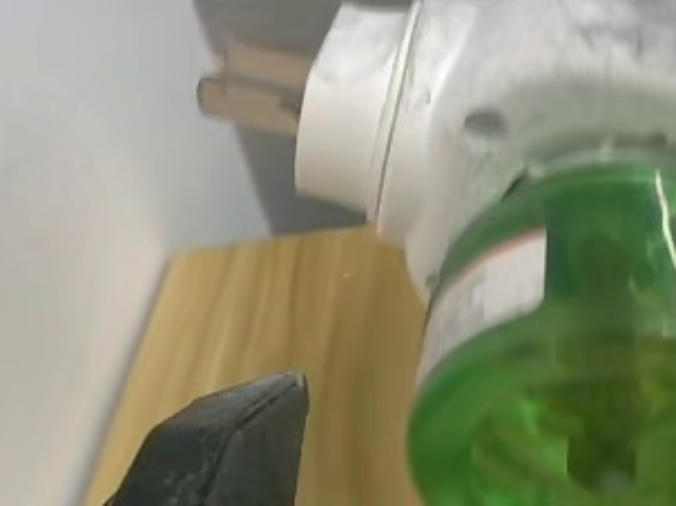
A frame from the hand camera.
Question: Work out how far point (157, 288) is from point (563, 92). [cm] Number only.
Answer: 51.6

Question: How far into the scene is point (563, 92), counting from the camera, in cm? Number only.
Answer: 9.9

Question: Give me the range from the camera to point (547, 237). [cm] Number only.
Answer: 9.0

Question: From the camera, how far is point (447, 460), in cm? Number only.
Answer: 9.0

Question: please estimate depth for point (157, 288)
[cm] Number only.
Answer: 59.4

Question: am i right that point (625, 103) is further from camera than point (382, 212)
Answer yes or no.
Answer: no

Question: How far does point (547, 237) sit from point (563, 420), in cm? Number only.
Answer: 1.9

Question: What depth does the camera see point (563, 420) at, in cm? Number only.
Answer: 8.4

